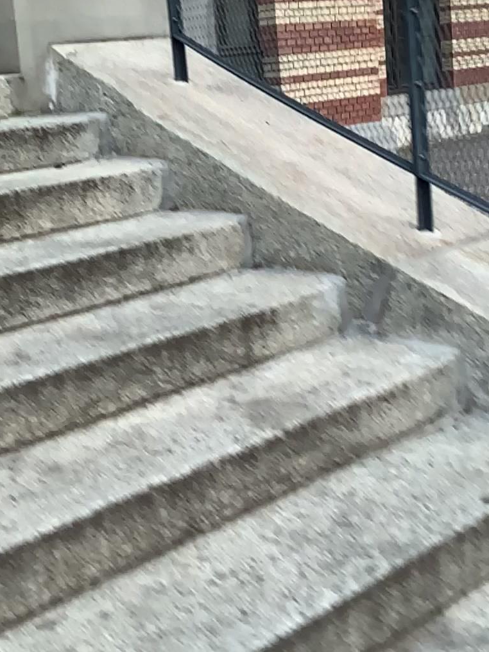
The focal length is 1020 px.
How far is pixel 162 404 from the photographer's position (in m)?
2.15

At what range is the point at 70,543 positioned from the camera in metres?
1.73

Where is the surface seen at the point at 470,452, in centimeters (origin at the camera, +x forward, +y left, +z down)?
(217, -47, 26)

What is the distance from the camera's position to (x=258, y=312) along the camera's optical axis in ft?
7.86

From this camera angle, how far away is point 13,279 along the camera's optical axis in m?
2.43

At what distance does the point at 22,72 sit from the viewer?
130 inches

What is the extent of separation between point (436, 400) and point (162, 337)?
2.06 ft

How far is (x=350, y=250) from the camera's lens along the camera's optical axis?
2.57m

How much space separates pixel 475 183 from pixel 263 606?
133 cm

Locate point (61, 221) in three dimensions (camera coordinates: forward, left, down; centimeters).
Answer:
(270, 49, -28)

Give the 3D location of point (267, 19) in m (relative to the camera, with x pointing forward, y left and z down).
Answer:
(2.93, -0.07, -0.90)

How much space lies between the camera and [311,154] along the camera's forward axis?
296 cm

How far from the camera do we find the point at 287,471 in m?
2.05

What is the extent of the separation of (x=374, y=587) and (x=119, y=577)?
1.43 feet

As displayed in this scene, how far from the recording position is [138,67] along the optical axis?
327cm
